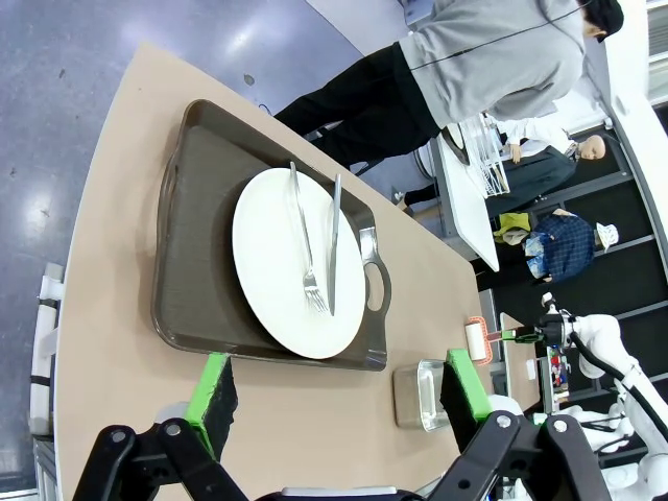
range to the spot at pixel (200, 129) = 423 millimetres.
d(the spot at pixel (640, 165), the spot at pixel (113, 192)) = 4818 millimetres.
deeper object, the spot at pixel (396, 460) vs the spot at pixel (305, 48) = The spot at pixel (305, 48).
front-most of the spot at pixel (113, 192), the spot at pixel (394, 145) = The spot at pixel (113, 192).
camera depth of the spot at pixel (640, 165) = 3214 millimetres.
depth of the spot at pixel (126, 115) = 345 millimetres.
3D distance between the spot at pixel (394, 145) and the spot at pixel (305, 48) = 1728 millimetres.
